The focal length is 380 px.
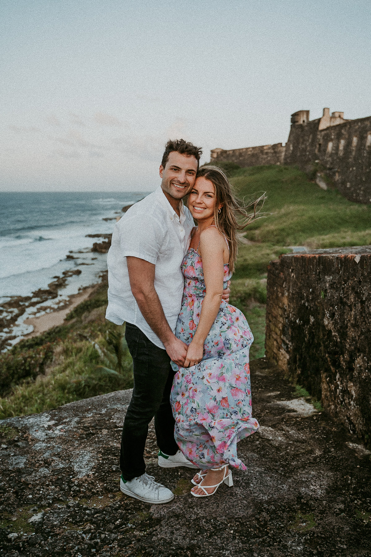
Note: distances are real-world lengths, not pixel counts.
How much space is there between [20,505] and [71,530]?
43 centimetres

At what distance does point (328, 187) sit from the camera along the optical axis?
29.2 meters

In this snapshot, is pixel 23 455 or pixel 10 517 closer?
pixel 10 517

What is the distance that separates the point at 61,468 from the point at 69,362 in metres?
5.04

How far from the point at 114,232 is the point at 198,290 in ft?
2.15

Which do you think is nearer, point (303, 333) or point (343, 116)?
point (303, 333)

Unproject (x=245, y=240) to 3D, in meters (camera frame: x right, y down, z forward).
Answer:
(0.46, -0.28, 2.85)

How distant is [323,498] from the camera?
233cm

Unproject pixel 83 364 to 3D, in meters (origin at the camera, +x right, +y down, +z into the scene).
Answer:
(-1.87, 1.56, 6.91)

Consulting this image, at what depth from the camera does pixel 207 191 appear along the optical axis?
7.97ft

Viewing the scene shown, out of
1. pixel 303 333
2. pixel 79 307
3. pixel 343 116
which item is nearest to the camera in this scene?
pixel 303 333

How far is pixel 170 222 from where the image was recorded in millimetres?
2340

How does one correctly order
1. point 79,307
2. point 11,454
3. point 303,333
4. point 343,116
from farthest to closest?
point 343,116
point 79,307
point 303,333
point 11,454

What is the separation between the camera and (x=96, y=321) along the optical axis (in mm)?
13172

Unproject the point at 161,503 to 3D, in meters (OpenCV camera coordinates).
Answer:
(-0.15, 1.44, 2.42)

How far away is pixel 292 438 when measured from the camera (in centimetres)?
303

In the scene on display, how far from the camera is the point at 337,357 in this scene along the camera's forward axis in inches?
123

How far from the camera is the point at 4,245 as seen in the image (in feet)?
129

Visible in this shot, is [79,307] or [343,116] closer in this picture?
[79,307]

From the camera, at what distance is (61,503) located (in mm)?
2404

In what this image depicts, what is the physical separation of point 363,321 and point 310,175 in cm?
3136

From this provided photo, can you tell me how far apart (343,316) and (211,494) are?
1.65 metres

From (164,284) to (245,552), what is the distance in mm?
1531
